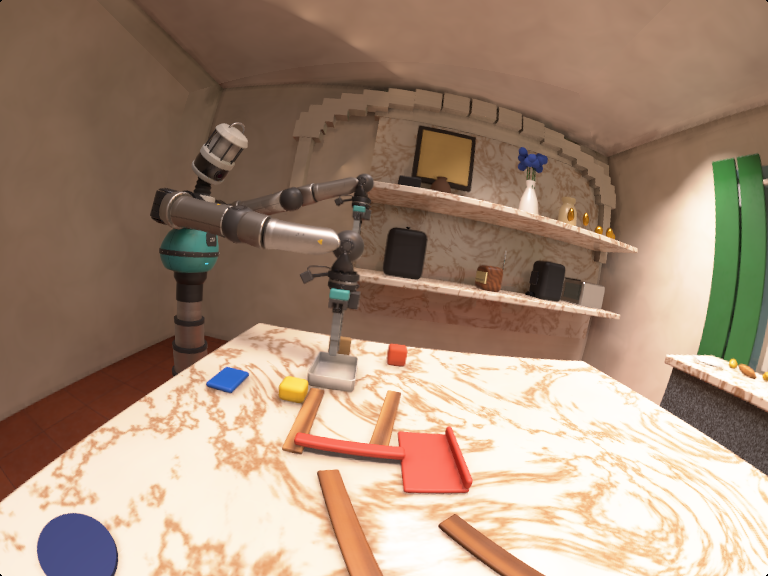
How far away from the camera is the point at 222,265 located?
2.739 m

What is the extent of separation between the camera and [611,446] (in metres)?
0.385

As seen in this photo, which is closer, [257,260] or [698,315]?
[698,315]

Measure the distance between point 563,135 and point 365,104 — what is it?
210.4cm

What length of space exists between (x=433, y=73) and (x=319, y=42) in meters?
1.062

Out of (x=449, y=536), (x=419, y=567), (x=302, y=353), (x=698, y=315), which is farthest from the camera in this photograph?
(x=698, y=315)

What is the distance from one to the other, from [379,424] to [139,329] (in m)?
2.768

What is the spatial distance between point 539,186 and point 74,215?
404.6 centimetres

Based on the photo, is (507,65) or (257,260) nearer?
(507,65)

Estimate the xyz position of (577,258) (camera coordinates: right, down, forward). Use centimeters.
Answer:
(211.5, -32.2, 265.3)

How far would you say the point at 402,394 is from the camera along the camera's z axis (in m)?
0.590

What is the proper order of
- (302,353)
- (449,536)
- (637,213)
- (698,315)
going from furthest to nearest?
(637,213)
(698,315)
(302,353)
(449,536)

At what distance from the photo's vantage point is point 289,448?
0.346 metres

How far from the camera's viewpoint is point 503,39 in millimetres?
1429

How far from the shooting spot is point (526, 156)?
7.163 feet

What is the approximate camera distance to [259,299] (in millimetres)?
2791

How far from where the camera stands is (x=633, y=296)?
2228mm

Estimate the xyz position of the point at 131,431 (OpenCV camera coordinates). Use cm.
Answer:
(-36.5, 20.8, 26.6)

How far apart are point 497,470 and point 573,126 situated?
3.395 metres

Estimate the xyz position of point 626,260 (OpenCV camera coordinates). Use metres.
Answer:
(2.668, -0.303, 2.377)

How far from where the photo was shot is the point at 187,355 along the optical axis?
2.691 ft

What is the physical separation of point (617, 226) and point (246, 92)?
454.8 centimetres

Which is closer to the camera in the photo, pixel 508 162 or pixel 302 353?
pixel 302 353
